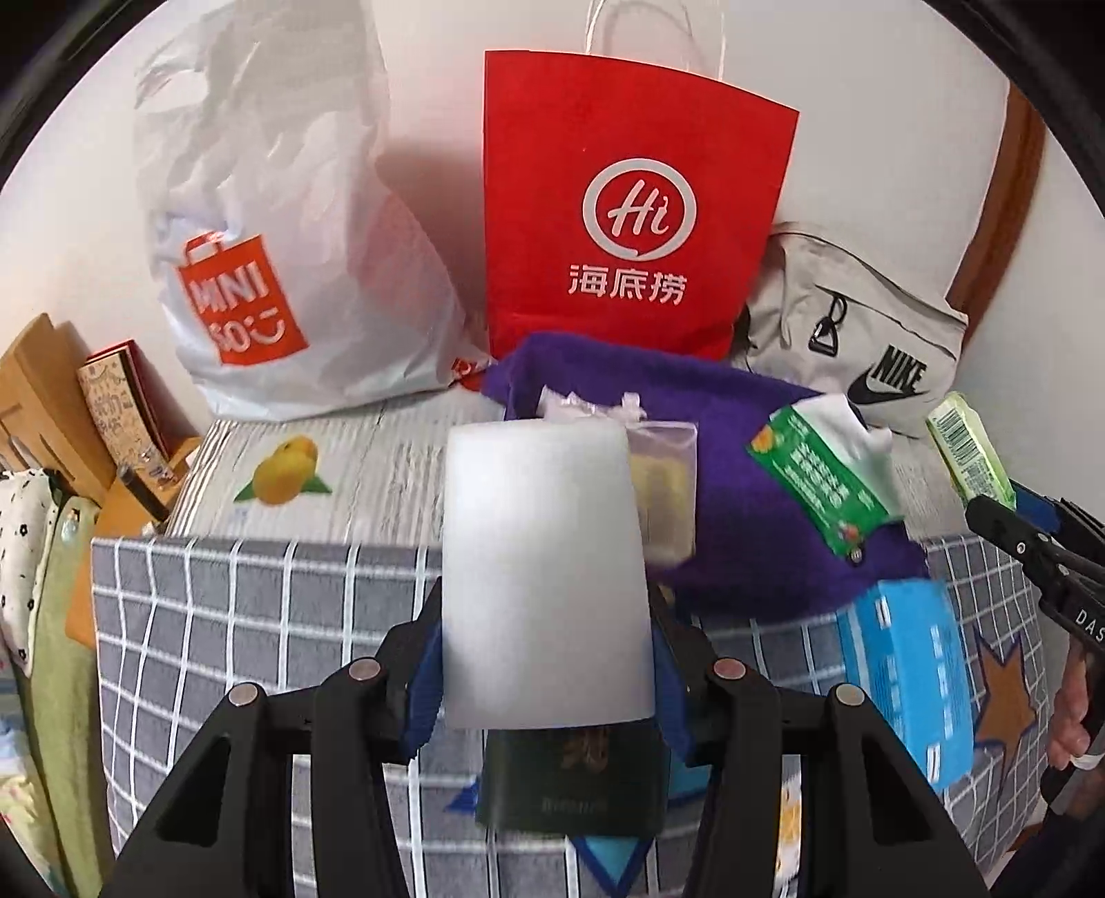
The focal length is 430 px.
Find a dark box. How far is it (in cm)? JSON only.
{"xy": [572, 780], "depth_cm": 13.8}
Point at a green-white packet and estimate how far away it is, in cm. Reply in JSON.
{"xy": [821, 470], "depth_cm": 28.8}
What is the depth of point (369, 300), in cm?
23.6
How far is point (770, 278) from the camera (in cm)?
34.4
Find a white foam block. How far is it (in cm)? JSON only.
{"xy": [545, 573], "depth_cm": 10.1}
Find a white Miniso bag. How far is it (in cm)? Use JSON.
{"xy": [275, 262], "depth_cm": 18.3}
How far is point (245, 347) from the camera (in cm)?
22.4
